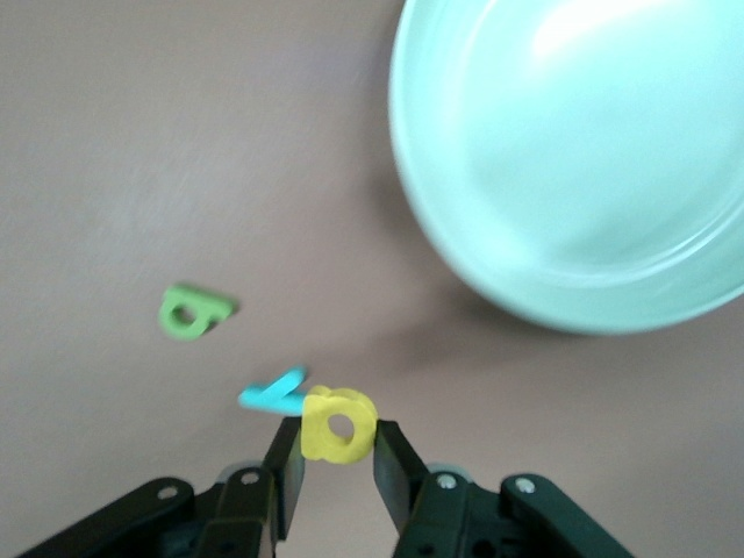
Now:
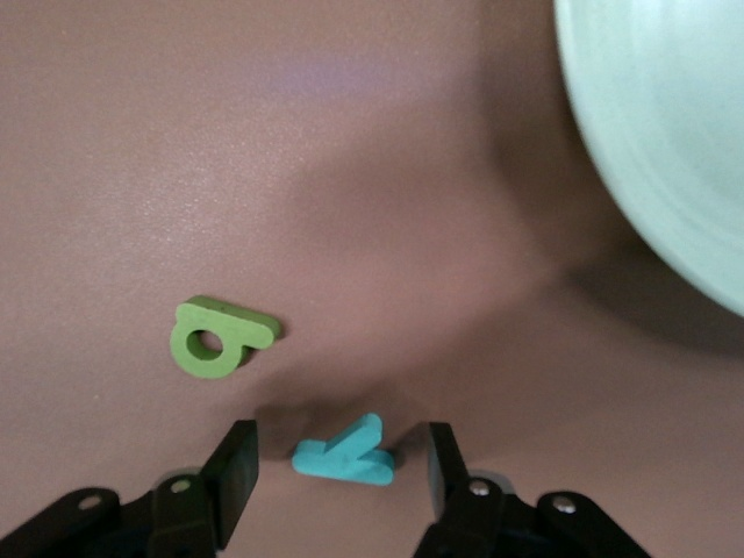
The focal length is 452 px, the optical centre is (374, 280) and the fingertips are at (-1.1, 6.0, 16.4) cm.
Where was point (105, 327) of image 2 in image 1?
[113, 303]
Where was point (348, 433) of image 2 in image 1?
[277, 379]
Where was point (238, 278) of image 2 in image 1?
[208, 270]
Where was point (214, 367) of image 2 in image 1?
[187, 333]
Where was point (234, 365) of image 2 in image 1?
[201, 331]
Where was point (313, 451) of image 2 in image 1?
[253, 392]
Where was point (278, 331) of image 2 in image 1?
[233, 308]
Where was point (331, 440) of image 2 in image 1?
[265, 384]
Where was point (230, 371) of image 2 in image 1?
[198, 335]
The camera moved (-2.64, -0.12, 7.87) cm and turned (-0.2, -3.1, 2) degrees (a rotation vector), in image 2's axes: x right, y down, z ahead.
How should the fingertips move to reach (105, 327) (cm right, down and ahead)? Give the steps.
In image 1: (113, 303)
Lens distortion: small
Corrected for the turn = (113, 303) rotated by (0.2, 3.1, -2) degrees = (146, 309)
Parallax in x = 146 - 105 = 41 px
Pixels from centre = 146 - 374 = -228 px
Depth = (focal length * move right - pixels from centre * move ahead) / parallax = (452 * (-2.64) - (-228) * 7.87) / 41 = (-1193.28 - (-1794.36)) / 41 = 601.08 / 41 = 14.7 cm
Right of the camera = (x - centre x) * depth / focal length = (105 - 374) * 14.7 / 452 = -8.7 cm
Down from the camera = (y - centre y) * depth / focal length = (327 - 280) * 14.7 / 452 = 1.5 cm
Offset = (right, down, depth) - fingertips = (-8.7, 1.5, 14.7) - (-1.1, 6.0, 16.4) = (-7.6, -4.5, -1.7) cm
Between the fingers? no
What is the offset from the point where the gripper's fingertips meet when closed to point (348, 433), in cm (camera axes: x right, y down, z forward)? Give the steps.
In image 1: (277, 379)
Lens distortion: small
Corrected for the turn = (277, 379) rotated by (0.2, 3.1, -2) degrees = (306, 379)
Parallax in y = 379 - 433 = -54 px
Pixels from centre = 379 - 280 = 99 px
Depth = (focal length * move down - pixels from centre * move ahead) / parallax = (452 * (-0.12) - 99 * 7.87) / (-54) = (-54.24 - 779.13) / (-54) = -833.37 / (-54) = 15.4 cm
Right of the camera = (x - centre x) * depth / focal length = (348 - 374) * 15.4 / 452 = -0.9 cm
Down from the camera = (y - centre y) * depth / focal length = (433 - 280) * 15.4 / 452 = 5.2 cm
Offset = (right, down, depth) - fingertips = (-0.9, 5.2, 15.4) - (-1.1, 6.0, 16.4) = (0.2, -0.8, -1.0) cm
Between the fingers? yes
